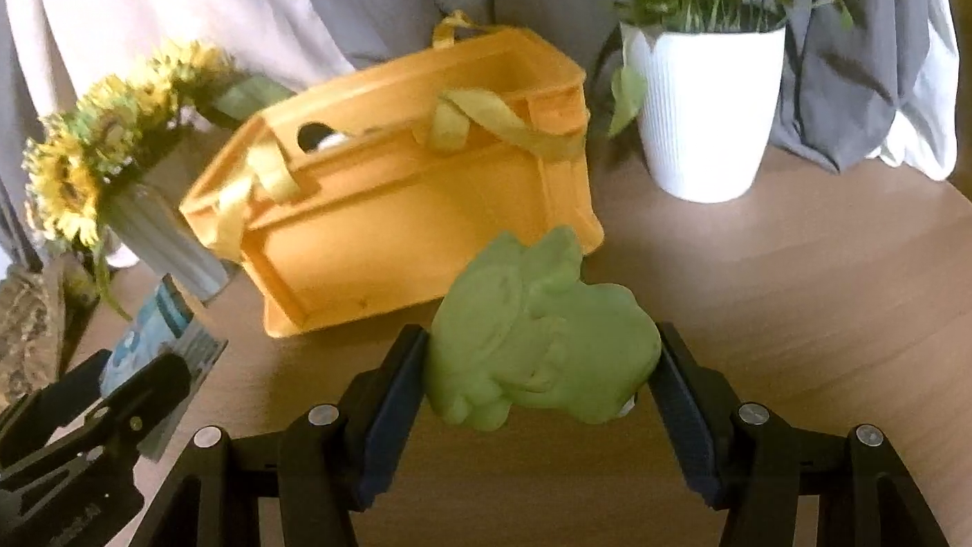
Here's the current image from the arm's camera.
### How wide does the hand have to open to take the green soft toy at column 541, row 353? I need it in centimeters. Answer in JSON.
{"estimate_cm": 4.1}

